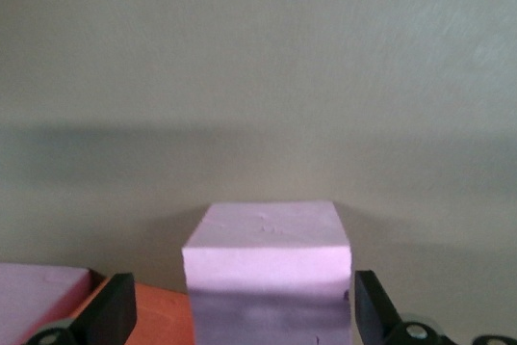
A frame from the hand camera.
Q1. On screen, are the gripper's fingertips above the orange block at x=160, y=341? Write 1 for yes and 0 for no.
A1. 1.

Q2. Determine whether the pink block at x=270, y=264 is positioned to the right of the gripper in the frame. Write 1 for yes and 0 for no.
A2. 1

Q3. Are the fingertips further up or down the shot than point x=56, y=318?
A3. The fingertips are further up in the shot.

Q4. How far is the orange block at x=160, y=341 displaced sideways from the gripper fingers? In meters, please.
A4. For the fingers to line up with the orange block at x=160, y=341, the hand should shift 0.039 meters to the left.

